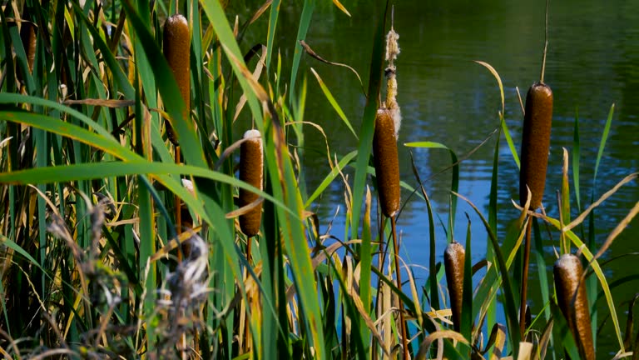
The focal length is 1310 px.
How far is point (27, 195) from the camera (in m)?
2.110
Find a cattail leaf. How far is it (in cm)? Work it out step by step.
Location: (504, 279)
Opposite edges: (463, 196), (517, 349)
Size in pixels = sqrt((517 - 463)^2 + (349 - 196)^2) = 162 px
Actual size: about 18.6 cm
Depth = focal length * actual size / size in pixels = 1310 * 18.6 / 162 = 150.4 cm
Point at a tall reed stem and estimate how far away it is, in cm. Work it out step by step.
Location: (525, 278)
Opposite edges: (522, 338), (530, 218)
Size in pixels = sqrt((530 - 522)^2 + (338 - 218)^2) = 120 px
Actual size: about 15.7 cm
Depth = focal length * actual size / size in pixels = 1310 * 15.7 / 120 = 171.4 cm
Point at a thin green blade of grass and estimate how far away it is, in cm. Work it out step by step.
Location: (591, 225)
Opposite edges: (594, 345), (612, 105)
Size in pixels = sqrt((612 - 594)^2 + (345 - 105)^2) = 241 px
Actual size: about 37.0 cm
Depth = focal length * actual size / size in pixels = 1310 * 37.0 / 241 = 201.1 cm
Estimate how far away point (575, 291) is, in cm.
144.4
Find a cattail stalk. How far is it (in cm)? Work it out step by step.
Location: (247, 198)
Opposite edges: (247, 352), (252, 130)
Size in pixels = sqrt((252 - 247)^2 + (352 - 130)^2) = 222 px
Actual size: about 26.6 cm
Depth = focal length * actual size / size in pixels = 1310 * 26.6 / 222 = 157.0 cm
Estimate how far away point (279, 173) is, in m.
1.312
